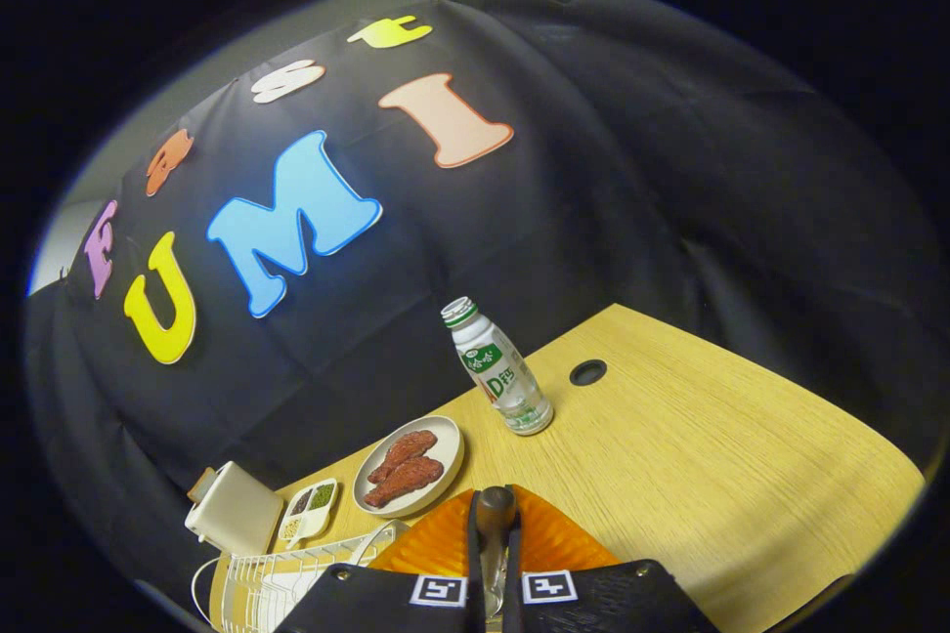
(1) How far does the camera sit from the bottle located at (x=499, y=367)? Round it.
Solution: I'd estimate 0.33m.
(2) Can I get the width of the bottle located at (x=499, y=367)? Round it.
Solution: Just about 0.06m.
